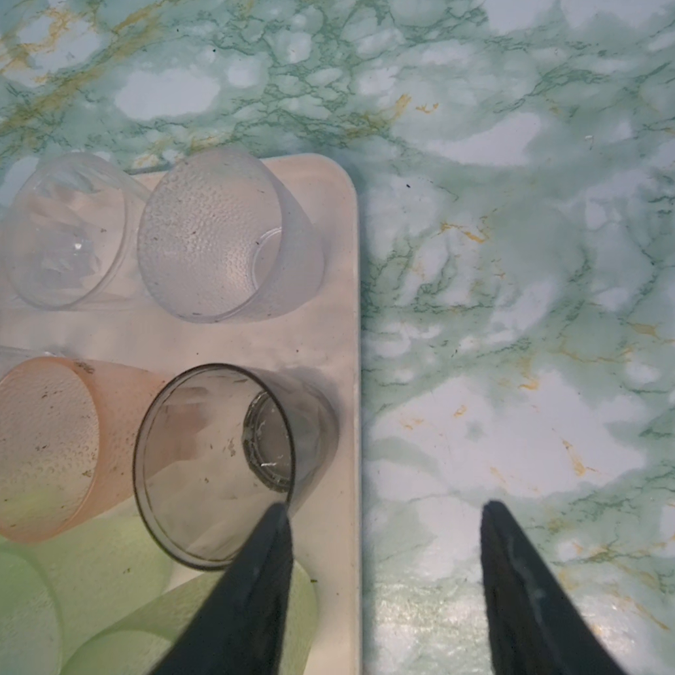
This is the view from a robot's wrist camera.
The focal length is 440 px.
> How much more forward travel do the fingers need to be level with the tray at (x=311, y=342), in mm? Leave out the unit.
150
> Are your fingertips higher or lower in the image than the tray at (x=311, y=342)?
lower
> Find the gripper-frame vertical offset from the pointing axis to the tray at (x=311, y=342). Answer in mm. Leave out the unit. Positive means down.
60
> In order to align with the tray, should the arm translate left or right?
left
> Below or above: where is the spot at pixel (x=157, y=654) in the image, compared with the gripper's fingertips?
below
